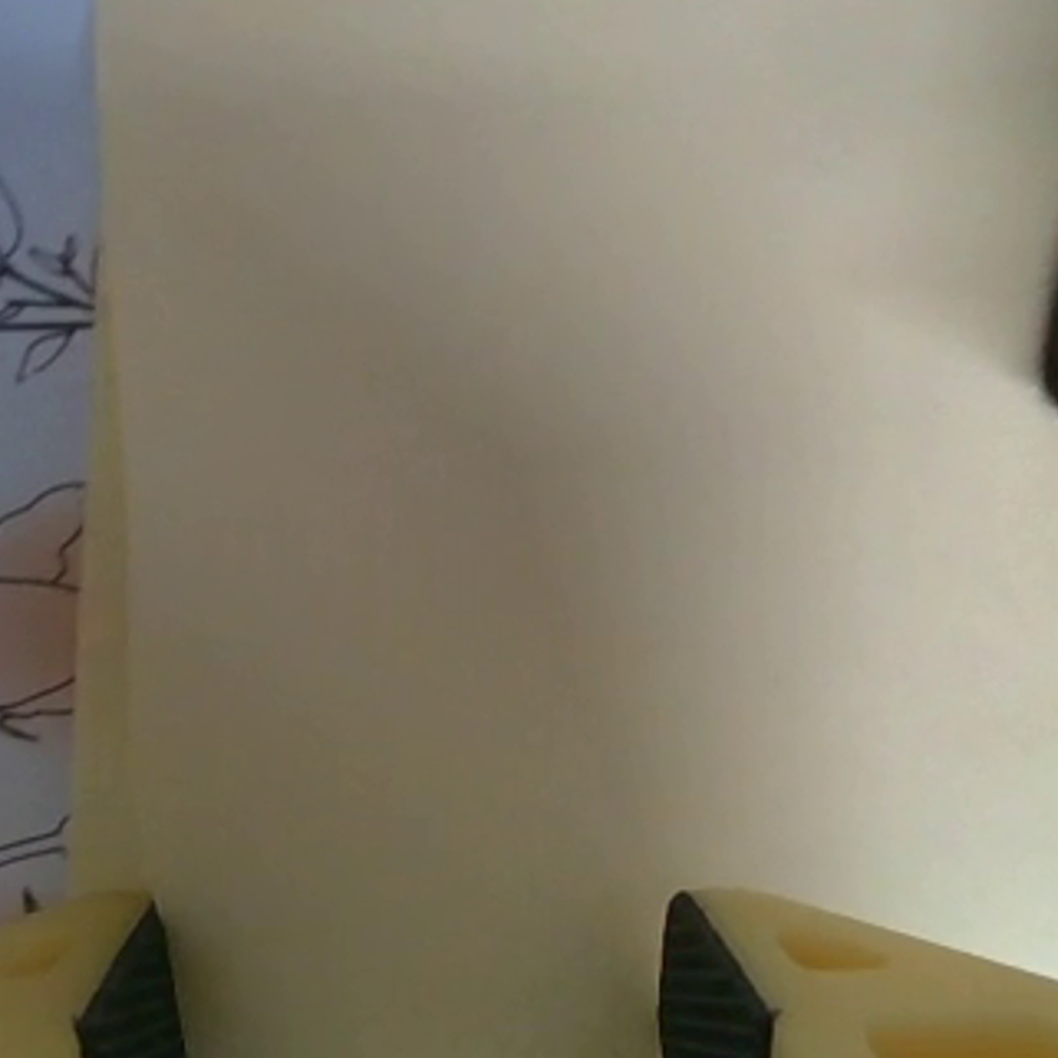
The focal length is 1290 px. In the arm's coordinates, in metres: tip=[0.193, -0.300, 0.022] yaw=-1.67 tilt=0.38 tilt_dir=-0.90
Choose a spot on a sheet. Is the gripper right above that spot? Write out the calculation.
Sheet: pixel (624, 347)
Where the gripper would land: (397, 894)
Offset right in the image ≈ 0.019 m
Offset up in the image ≈ 0.043 m
Image right, in the arm's axes = (cos(yaw), sin(yaw)) = (cos(-1.67), sin(-1.67)) = (-0.099, -0.995)
Image up, in the arm's axes = (-sin(yaw), cos(yaw)) = (0.995, -0.099)
Move = offset right × image right + offset up × image up = 0.019 × (-0.099, -0.995) + 0.043 × (0.995, -0.099) = (0.041, -0.023) m
Goal = tip + move = (0.193, -0.300) + (0.041, -0.023) = (0.234, -0.323) m
Distance to move = √(0.041² + (-0.023)²) = 0.047 m
Lined up (within 0.02 m)? 0.047 ≥ 0.02, so no
